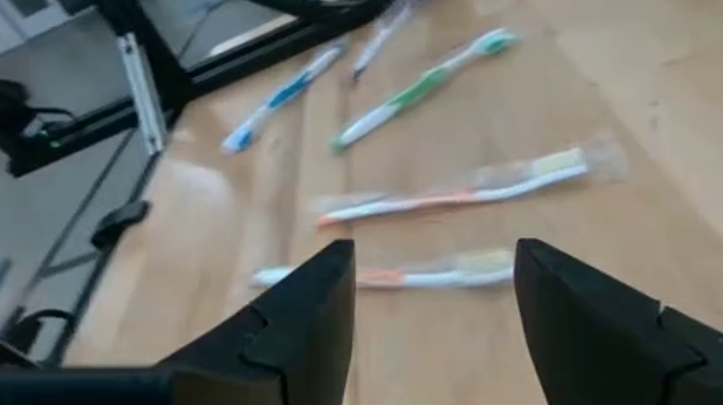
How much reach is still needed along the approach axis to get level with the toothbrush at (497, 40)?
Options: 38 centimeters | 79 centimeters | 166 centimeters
38 centimeters
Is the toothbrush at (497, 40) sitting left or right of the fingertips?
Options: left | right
right
